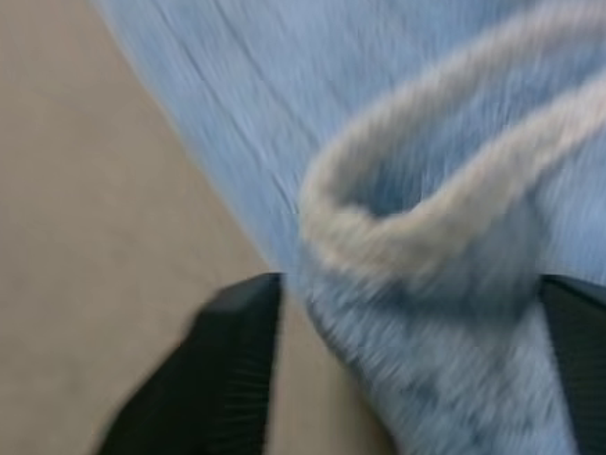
Input: Depth to the spot at pixel (519, 379), please. Give it in cm. No need to be exact. Tell me briefly.
Output: About 9 cm.
Input: From the spot at pixel (519, 379), how far is the spot at pixel (383, 161)? Give it in cm. No need to be exact. Tell me briefly.
Output: 5 cm
Input: For this image, determine the depth of the spot at pixel (558, 283). Give it in cm. No need to be exact. Tell me briefly.
Output: Close to 9 cm.
